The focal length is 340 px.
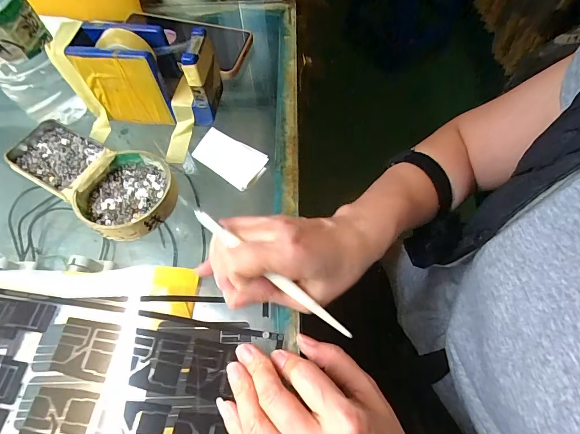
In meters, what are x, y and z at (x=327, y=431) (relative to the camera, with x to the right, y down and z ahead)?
(0.021, 0.119, 0.188)

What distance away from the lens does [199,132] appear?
35.8 centimetres

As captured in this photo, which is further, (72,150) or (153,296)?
(72,150)

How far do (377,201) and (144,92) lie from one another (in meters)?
0.237

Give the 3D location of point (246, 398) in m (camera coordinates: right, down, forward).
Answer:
(-0.027, 0.115, 0.215)

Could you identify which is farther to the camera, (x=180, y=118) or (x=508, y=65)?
(x=508, y=65)

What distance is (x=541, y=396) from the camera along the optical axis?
0.662ft

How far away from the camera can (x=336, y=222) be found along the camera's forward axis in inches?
10.52

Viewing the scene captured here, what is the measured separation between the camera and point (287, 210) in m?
0.309

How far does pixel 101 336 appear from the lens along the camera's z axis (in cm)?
24.6

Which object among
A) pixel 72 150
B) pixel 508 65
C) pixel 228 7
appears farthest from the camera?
pixel 508 65

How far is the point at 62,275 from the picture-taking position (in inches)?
10.83

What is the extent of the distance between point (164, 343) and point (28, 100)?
0.278 meters

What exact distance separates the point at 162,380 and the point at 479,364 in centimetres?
23.3

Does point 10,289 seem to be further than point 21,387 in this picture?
Yes

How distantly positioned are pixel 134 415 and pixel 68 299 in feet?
0.340

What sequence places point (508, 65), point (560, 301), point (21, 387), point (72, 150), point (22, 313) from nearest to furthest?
point (560, 301), point (21, 387), point (22, 313), point (72, 150), point (508, 65)

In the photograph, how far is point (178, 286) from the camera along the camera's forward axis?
266 mm

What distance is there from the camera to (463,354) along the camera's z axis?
27.7 centimetres

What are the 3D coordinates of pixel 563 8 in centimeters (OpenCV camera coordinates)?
(79.4, -60.6, 98.7)

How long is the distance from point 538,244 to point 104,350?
30.8 cm

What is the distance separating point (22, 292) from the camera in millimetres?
267

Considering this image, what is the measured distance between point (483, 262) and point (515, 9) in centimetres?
121.2
